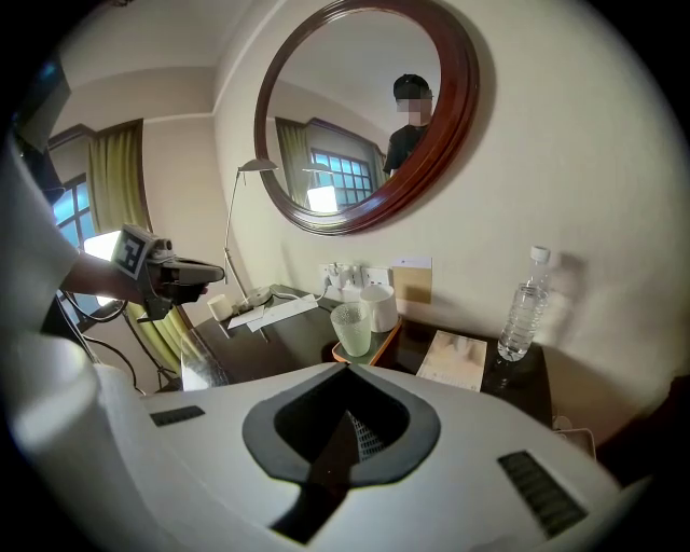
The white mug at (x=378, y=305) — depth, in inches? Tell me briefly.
It's about 13.3 in away.
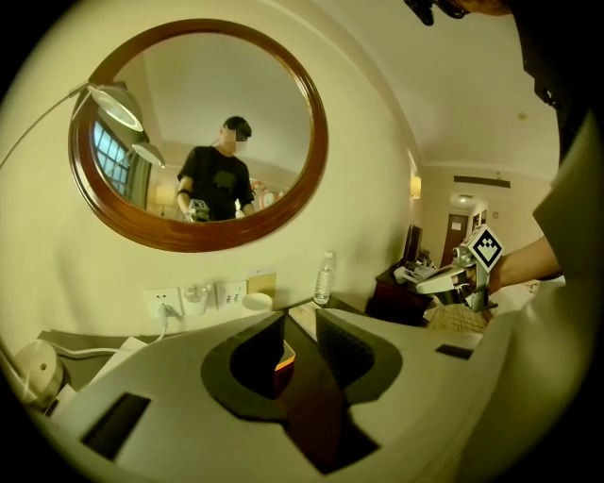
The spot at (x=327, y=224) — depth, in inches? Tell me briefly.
It's about 23.9 in away.
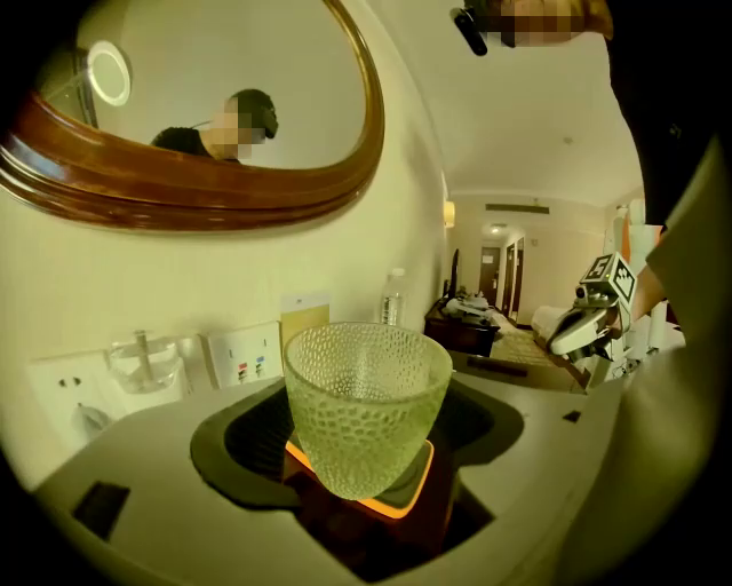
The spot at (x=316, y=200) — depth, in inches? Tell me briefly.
It's about 8.6 in away.
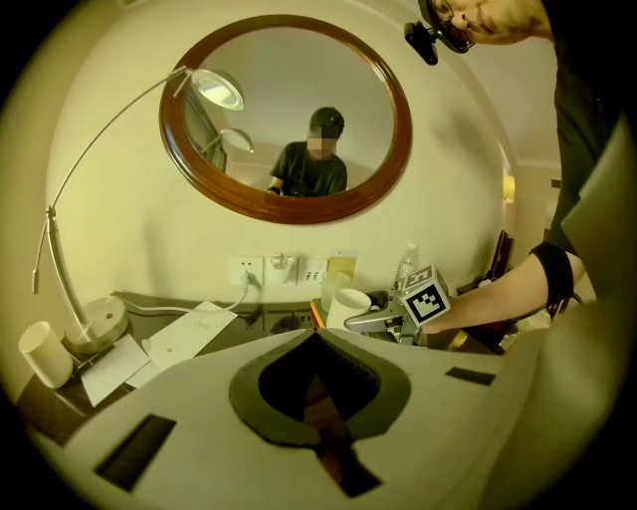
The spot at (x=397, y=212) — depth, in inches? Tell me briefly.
It's about 19.7 in away.
